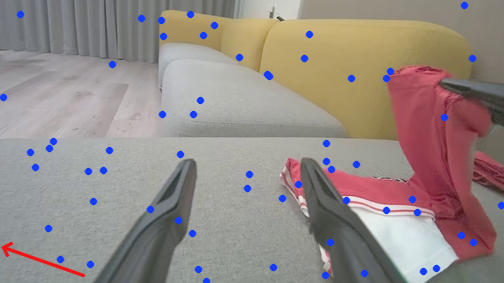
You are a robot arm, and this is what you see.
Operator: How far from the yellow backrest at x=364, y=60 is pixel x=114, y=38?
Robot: 3.333 metres
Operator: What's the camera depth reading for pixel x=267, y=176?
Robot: 0.349 metres
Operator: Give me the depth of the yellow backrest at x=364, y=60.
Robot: 0.849 metres
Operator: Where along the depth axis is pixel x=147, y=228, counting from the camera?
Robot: 0.069 metres
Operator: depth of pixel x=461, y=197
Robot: 0.286 metres
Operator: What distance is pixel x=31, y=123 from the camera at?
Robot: 1.246 metres
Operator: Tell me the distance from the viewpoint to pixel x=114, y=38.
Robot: 3.224 metres
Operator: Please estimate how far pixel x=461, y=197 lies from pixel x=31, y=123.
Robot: 1.652 metres
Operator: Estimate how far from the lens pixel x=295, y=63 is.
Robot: 1.266 metres
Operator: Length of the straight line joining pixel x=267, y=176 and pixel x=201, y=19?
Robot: 2.779 metres
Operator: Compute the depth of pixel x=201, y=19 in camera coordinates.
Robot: 2.725 metres
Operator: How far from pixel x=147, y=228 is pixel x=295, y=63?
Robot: 1.285 metres
